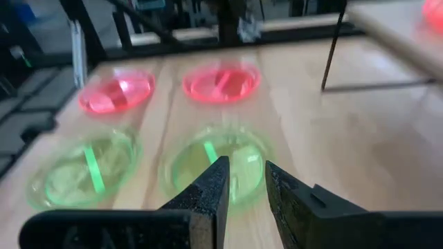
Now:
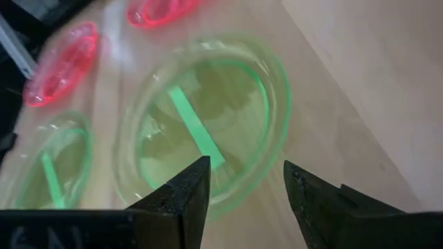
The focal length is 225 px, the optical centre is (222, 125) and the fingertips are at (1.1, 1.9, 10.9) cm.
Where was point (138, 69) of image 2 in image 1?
[182, 121]
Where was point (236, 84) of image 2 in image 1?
[247, 153]
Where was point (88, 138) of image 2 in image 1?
[132, 147]
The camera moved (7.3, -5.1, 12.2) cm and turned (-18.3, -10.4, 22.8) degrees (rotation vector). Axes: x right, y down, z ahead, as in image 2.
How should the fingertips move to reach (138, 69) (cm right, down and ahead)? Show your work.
Same point in image 1: (182, 121)
Lens distortion: small
Corrected for the turn = (182, 121) rotated by (18.3, 10.4, -22.8) degrees = (209, 57)
Disparity in x = 209 - 138 = 71 px
Pixels from centre = 209 - 222 = -13 px
Depth = (focal length × move right - pixels from centre × move ahead) / disparity = (225 × 7.3 - (-13) × 12.2) / 71 = (1642.5 - (-158.6)) / 71 = 1801.1 / 71 = 25.4 cm
Right of the camera = (x - centre x) × depth / focal length = (138 - 222) × 25.4 / 225 = -9.5 cm
Down from the camera = (y - centre y) × depth / focal length = (69 - 125) × 25.4 / 225 = -6.3 cm
From the fingertips = (right, down, depth) - fingertips = (-9.5, -6.3, 25.4) - (1.1, 1.9, 10.9) = (-10.6, -8.2, 14.5) cm
Between the fingers? no
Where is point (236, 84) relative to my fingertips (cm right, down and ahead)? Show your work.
Same point in image 1: (247, 153)
Lens distortion: small
Corrected for the turn = (247, 153) rotated by (18.3, 10.4, -22.8) degrees = (285, 61)
Disparity in x = 285 - 236 = 49 px
Pixels from centre = 285 - 222 = 63 px
Depth = (focal length × move right - pixels from centre × move ahead) / disparity = (225 × 7.3 - 63 × 12.2) / 49 = (1642.5 - 768.6) / 49 = 873.9 / 49 = 17.8 cm
Right of the camera = (x - centre x) × depth / focal length = (236 - 222) × 17.8 / 225 = 1.1 cm
Down from the camera = (y - centre y) × depth / focal length = (84 - 125) × 17.8 / 225 = -3.2 cm
From the fingertips = (right, down, depth) - fingertips = (1.1, -3.2, 17.8) - (1.1, 1.9, 10.9) = (0.0, -5.1, 6.9) cm
Between the fingers? no
